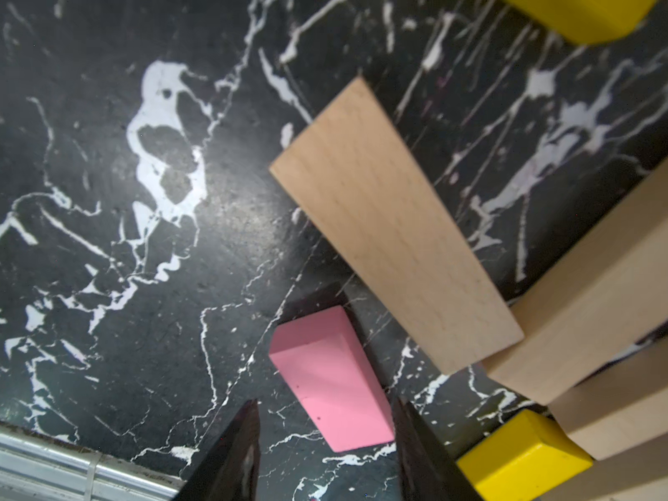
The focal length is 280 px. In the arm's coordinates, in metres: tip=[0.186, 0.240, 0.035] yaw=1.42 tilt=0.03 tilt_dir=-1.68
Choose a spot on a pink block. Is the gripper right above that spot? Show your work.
Pink block: at (330, 381)
Going straight down, the gripper lands at: (331, 386)
Gap right in the picture ≈ 0.000 m
Gap up in the picture ≈ 0.002 m
Picture right, in the arm's axes = (cos(yaw), sin(yaw)) = (cos(1.42), sin(1.42)) = (0.150, 0.989)
Picture up, in the arm's axes = (-sin(yaw), cos(yaw)) = (-0.989, 0.150)
Move = gap right × picture right + gap up × picture up = 0.000 × (0.150, 0.989) + 0.002 × (-0.989, 0.150) = (-0.002, 0.000) m
Target = tip + move = (0.186, 0.240) + (-0.002, 0.000) = (0.184, 0.240) m
Distance to move = √((-0.002)² + 0.000²) = 0.002 m
Lined up (within 0.02 m)? 0.002 < 0.02, so yes
